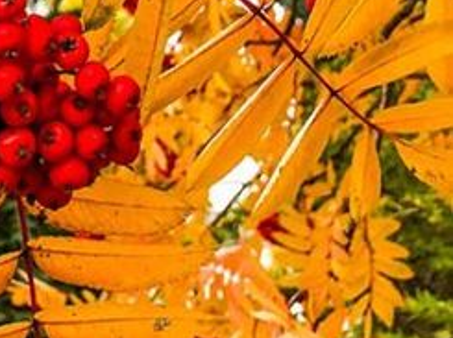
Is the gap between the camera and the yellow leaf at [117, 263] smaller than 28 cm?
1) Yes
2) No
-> 2
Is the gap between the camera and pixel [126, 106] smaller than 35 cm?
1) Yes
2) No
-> 2
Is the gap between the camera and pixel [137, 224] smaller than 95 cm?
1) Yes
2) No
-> 1
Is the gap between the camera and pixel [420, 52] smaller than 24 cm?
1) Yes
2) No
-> 2
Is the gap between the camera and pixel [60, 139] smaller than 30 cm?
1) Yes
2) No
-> 2
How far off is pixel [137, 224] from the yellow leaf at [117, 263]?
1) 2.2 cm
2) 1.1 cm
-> 2
